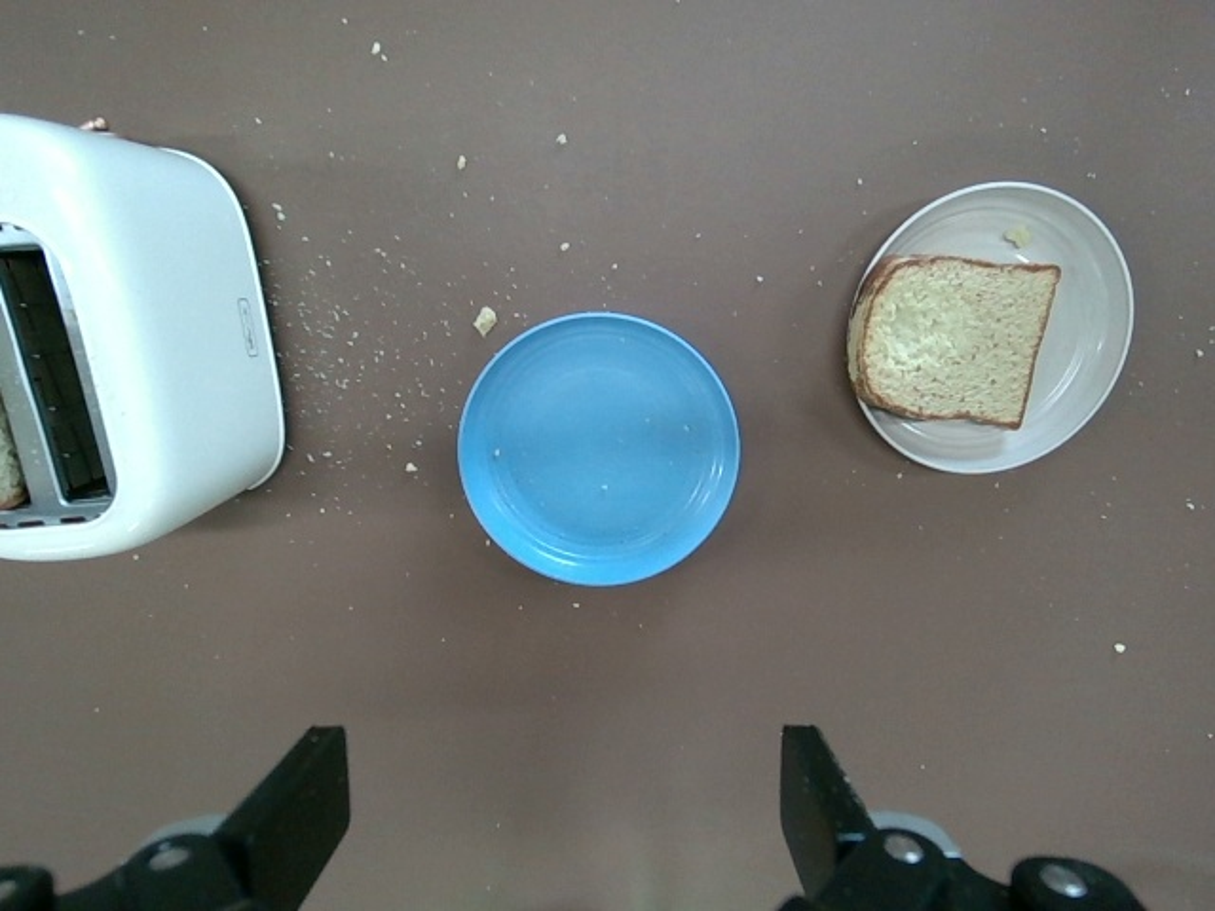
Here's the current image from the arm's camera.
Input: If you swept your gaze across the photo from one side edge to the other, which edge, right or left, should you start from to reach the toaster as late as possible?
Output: right
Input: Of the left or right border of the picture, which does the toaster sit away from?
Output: right
